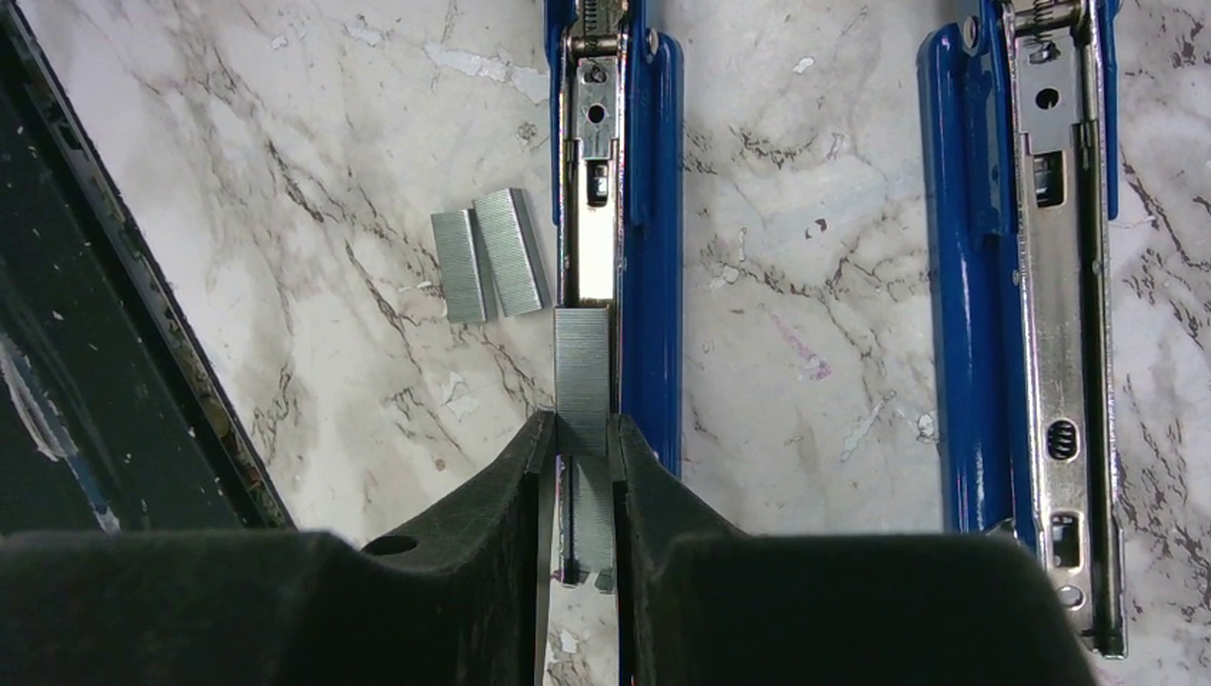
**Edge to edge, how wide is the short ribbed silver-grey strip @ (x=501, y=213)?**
I'd say 1.4 centimetres.

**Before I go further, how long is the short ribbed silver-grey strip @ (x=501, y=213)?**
I'd put the short ribbed silver-grey strip @ (x=501, y=213) at 3.5 centimetres.

